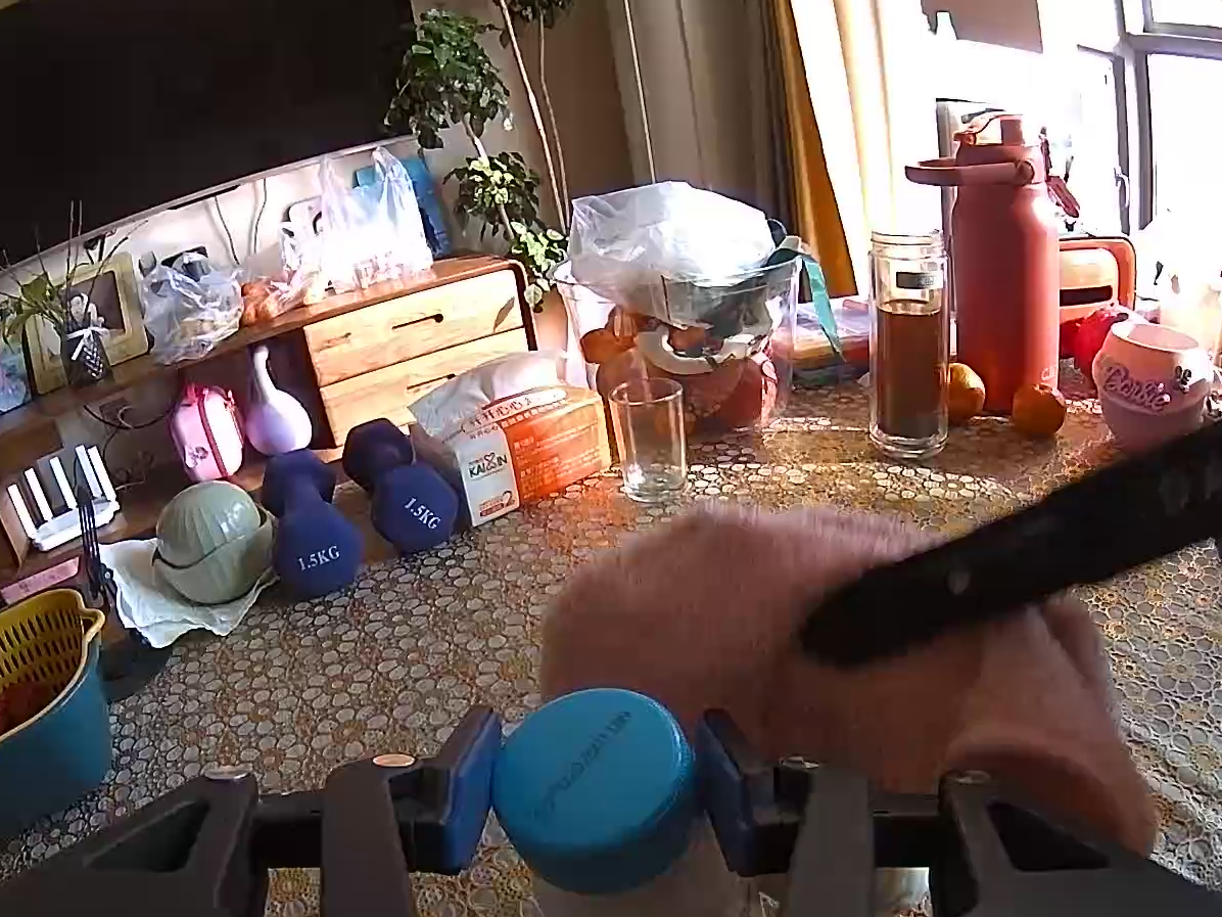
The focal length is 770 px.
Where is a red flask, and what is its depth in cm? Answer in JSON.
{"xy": [1005, 227], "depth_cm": 52.6}
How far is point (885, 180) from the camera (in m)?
1.512
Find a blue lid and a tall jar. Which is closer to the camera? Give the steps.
Blue lid: at (597, 772), depth ≈ 11.9 cm
Tall jar: at (909, 264), depth ≈ 47.7 cm
Compare the depths: 11.9 < 47.7
Closer to the camera: blue lid
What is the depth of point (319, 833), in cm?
9.0
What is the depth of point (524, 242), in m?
1.676
